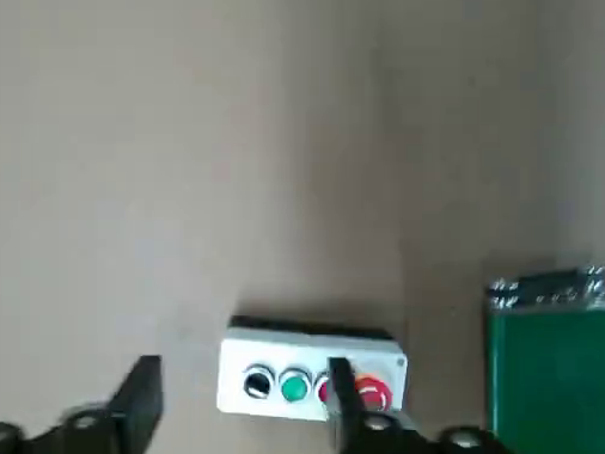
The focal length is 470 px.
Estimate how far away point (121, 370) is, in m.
0.49
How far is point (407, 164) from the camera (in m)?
0.46
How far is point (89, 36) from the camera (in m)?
0.45
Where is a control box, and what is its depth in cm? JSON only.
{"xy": [311, 369], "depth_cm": 42.1}
